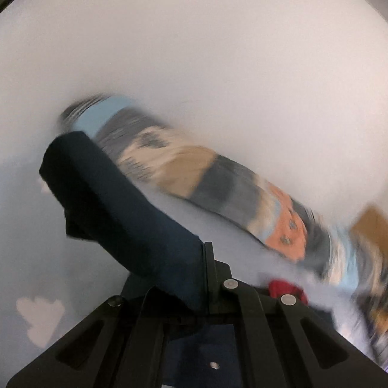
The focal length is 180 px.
pixel (153,191) distance to camera - 24.4in
pixel (358,223) distance to camera - 41.5in
pixel (197,58) distance to camera - 33.1in
pixel (238,60) distance to camera - 31.8in
pixel (297,266) distance to camera - 24.5in
pixel (176,70) distance to camera - 35.2in
estimated 3D distance, pixel (238,60) to pixel (337,84) - 24.9in
3D dist pixel (176,70) to pixel (197,58) - 5.5in
